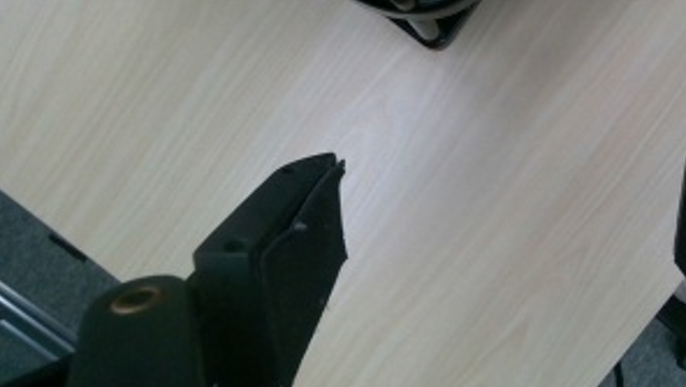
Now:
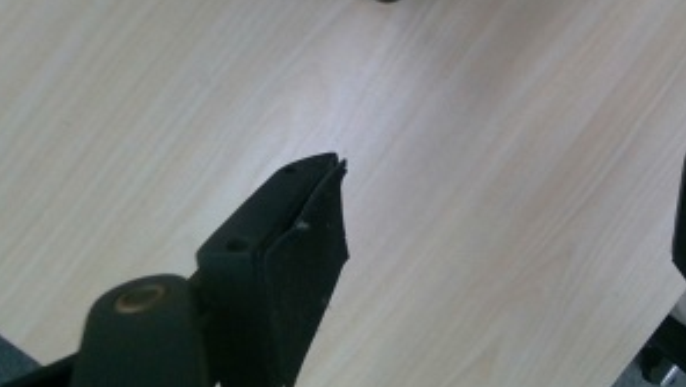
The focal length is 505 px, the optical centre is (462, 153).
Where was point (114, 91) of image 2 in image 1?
[230, 124]
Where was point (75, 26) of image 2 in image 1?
[201, 76]
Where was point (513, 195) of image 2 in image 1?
[538, 202]
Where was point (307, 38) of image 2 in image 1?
[374, 80]
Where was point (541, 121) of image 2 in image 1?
[560, 143]
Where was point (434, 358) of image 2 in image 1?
[477, 331]
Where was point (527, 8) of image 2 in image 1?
[548, 51]
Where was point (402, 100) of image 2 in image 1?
[449, 128]
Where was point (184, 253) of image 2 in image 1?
hidden
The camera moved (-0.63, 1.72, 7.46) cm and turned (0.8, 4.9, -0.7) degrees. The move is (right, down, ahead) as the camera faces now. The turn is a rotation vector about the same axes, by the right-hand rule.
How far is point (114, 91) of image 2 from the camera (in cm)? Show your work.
In image 1: (230, 124)
Lens distortion: small
Corrected for the turn = (230, 124) rotated by (-0.8, -4.9, 0.7) degrees = (176, 127)
Shift in x = 176 − 114 = 62 px
Pixels from centre = 176 − 462 = -286 px
Depth = (focal length × move right − pixels from centre × move ahead) ÷ shift = (505 × (-0.63) − (-286) × 7.46) ÷ 62 = (-318.15 − (-2133.56)) ÷ 62 = 1815.41 ÷ 62 = 29.3 cm
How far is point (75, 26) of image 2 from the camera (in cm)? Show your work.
In image 1: (201, 76)
Lens distortion: small
Corrected for the turn = (201, 76) rotated by (-0.8, -4.9, 0.7) degrees = (145, 76)
Shift in x = 145 − 75 = 70 px
Pixels from centre = 145 − 462 = -317 px
Depth = (focal length × move right − pixels from centre × move ahead) ÷ shift = (505 × (-0.63) − (-317) × 7.46) ÷ 70 = (-318.15 − (-2364.82)) ÷ 70 = 2046.67 ÷ 70 = 29.2 cm
